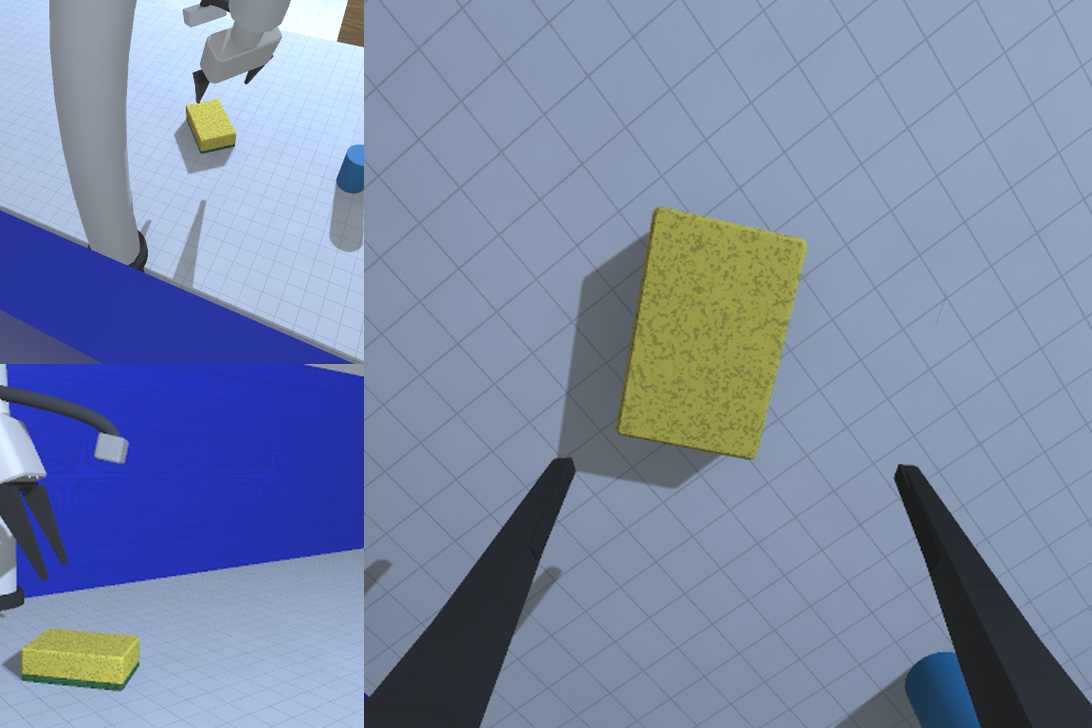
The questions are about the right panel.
the camera and the sponge @ (709, 333) more than 40cm apart? True or false?

false

Please tell me the depth of the point at (1012, 93) as seen from the camera.

19.7cm

If I'm looking through this camera, how far away is the point at (805, 486)?

23.3cm

Say which is nearer to the lens: the point at (666, 336) or the point at (940, 313).

the point at (666, 336)

